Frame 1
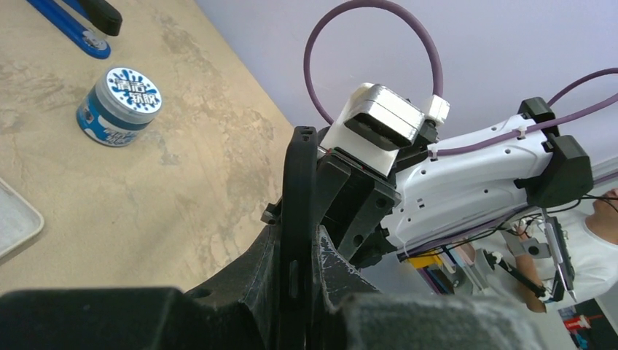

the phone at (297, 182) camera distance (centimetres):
12
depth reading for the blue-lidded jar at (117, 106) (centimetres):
32
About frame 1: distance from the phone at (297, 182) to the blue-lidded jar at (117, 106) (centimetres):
29
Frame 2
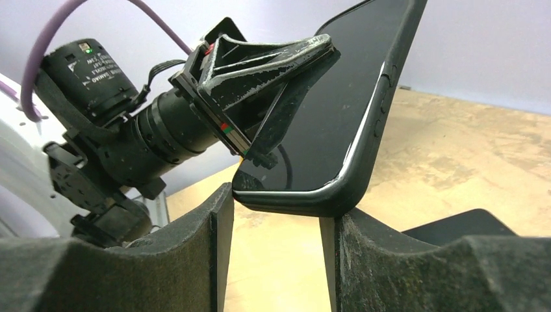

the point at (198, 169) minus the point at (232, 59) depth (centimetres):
47
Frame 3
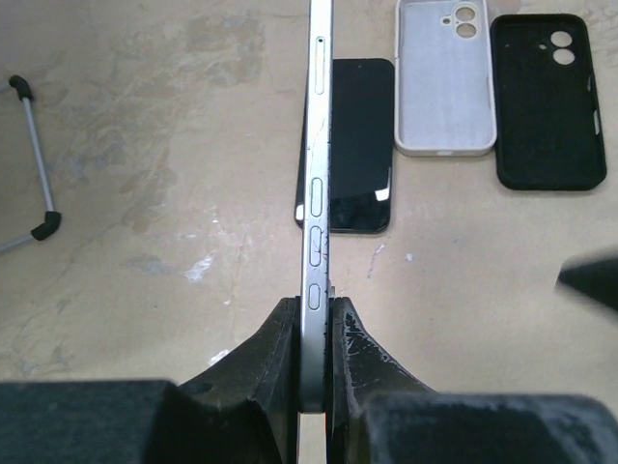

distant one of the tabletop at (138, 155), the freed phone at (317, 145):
tabletop
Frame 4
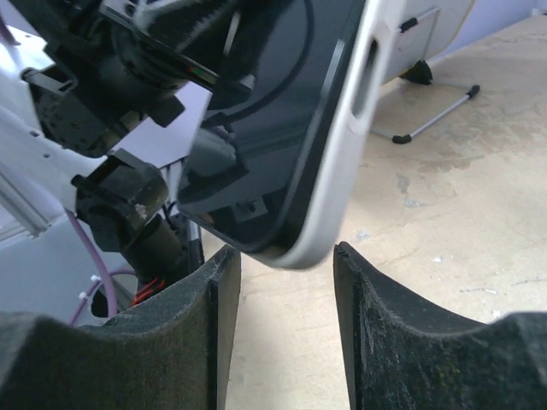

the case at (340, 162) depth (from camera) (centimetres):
9
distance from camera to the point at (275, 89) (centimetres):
11
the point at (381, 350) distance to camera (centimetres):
7
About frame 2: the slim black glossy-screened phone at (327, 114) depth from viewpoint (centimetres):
13
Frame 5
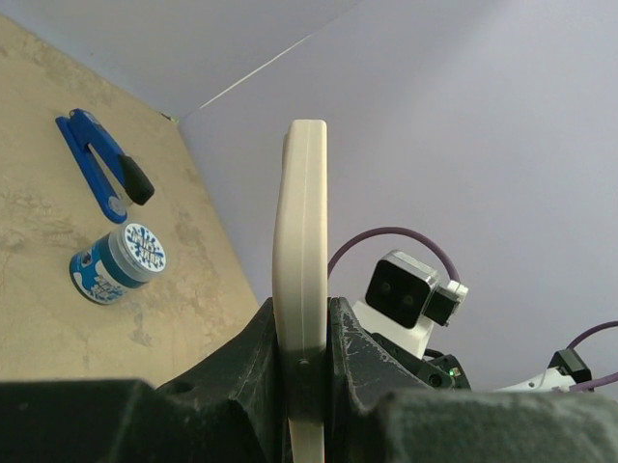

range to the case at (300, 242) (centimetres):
9
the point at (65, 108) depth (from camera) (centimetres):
57
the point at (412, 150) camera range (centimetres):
79
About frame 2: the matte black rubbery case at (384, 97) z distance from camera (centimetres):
11
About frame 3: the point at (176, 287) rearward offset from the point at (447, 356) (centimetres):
5
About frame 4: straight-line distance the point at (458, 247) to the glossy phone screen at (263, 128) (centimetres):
30
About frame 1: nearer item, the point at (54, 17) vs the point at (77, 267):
point at (77, 267)
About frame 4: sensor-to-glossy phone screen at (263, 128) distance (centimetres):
11
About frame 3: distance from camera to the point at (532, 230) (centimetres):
28
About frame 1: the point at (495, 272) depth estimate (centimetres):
135
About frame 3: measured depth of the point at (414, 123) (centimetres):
32
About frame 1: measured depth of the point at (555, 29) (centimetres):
56
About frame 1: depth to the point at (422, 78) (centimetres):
65
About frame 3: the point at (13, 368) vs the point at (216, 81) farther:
point at (216, 81)
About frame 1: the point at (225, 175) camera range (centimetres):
49
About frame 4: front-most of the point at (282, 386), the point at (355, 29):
point at (355, 29)
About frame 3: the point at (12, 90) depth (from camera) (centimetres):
39
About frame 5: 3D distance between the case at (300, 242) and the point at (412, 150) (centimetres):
75
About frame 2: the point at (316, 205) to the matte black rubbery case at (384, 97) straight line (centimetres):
5
